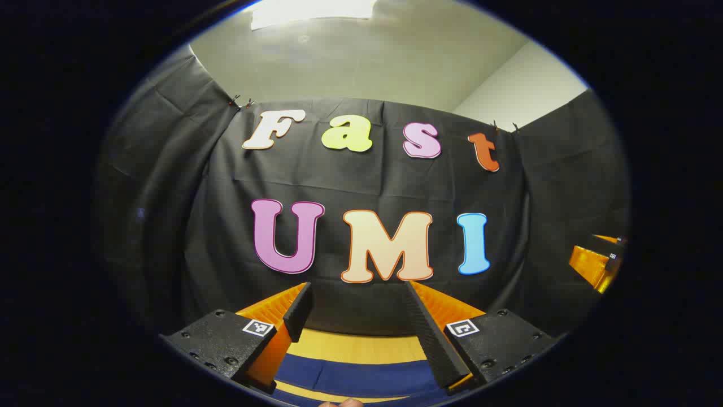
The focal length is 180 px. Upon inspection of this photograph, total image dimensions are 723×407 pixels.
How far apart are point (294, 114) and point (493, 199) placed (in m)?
1.09

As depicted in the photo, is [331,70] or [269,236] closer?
[269,236]

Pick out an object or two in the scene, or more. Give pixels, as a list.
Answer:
- small square tags [257, 327]

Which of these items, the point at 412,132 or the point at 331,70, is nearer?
the point at 412,132

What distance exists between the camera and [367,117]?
2.581 ft

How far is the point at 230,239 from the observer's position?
2.081ft

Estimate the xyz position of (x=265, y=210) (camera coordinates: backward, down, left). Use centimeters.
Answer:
(-64.8, 1.3, 38.1)

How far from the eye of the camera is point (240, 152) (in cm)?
69.5

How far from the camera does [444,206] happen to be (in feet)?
2.23

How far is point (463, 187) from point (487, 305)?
26.69 inches

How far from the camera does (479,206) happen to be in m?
0.68

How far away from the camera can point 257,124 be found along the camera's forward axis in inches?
30.23

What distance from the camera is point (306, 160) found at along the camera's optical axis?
0.70 metres

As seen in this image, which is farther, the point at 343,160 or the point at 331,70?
the point at 331,70

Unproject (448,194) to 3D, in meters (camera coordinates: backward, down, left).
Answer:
(-0.695, -0.059, -0.368)

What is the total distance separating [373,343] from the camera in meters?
0.51

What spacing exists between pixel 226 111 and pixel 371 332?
5.000ft

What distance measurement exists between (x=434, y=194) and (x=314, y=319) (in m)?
0.77
